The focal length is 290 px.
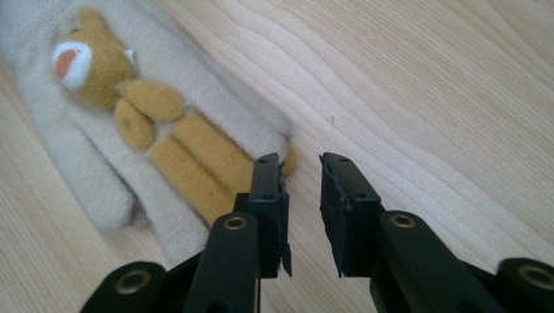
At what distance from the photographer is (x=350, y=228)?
0.242 ft

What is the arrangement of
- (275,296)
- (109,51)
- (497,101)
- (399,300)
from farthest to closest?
(497,101) → (275,296) → (109,51) → (399,300)

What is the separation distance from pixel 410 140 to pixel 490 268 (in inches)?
3.05

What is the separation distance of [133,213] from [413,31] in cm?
19.6

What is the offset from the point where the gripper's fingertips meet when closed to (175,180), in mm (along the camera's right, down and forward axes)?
(-53, 4, 13)

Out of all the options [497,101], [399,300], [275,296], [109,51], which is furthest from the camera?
[497,101]

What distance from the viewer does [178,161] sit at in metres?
0.127

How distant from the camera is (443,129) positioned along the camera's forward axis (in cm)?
16.6

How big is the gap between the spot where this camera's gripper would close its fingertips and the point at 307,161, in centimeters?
5.4

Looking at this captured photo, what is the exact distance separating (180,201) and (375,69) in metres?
0.139

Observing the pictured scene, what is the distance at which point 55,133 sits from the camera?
0.138 meters

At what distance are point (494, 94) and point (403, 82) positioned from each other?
54mm

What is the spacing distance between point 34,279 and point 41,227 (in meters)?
0.028

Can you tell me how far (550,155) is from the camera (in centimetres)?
15.9

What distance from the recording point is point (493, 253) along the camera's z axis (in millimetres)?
148

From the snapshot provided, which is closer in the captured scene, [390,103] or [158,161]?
[158,161]

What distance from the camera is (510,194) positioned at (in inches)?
6.10

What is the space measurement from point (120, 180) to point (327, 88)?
0.412 feet

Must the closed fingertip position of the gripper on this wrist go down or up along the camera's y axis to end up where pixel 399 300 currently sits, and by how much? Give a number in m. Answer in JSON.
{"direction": "down", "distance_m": 0.026}

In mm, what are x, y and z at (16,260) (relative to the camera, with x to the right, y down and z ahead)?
(-144, 58, 156)

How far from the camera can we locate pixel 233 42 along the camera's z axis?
0.189m

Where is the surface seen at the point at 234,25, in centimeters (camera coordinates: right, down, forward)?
(-2.9, -8.9, 19.3)

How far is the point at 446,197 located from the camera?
156mm

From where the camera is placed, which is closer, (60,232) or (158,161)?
(158,161)

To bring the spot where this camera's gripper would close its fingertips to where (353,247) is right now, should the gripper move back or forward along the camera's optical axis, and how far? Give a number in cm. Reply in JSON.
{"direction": "back", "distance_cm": 3.8}

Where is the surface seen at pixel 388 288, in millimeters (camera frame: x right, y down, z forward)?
(27, 31, 67)
